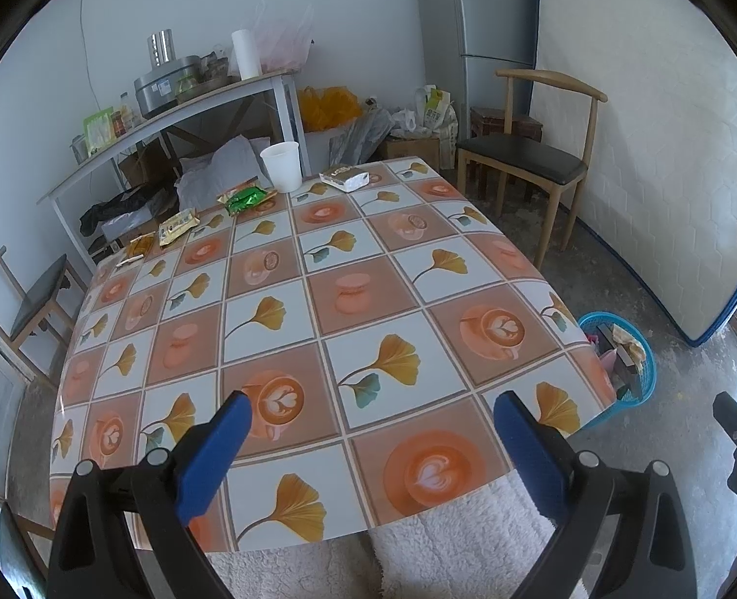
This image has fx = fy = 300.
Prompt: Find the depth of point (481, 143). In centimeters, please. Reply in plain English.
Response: The range from the camera to point (481, 143) is 84.9 centimeters.

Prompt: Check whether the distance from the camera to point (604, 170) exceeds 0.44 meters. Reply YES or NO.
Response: YES

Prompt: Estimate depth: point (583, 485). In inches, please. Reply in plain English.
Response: The camera sees point (583, 485) at a depth of 1.9 inches.

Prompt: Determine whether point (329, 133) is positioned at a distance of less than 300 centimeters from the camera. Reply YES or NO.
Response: YES

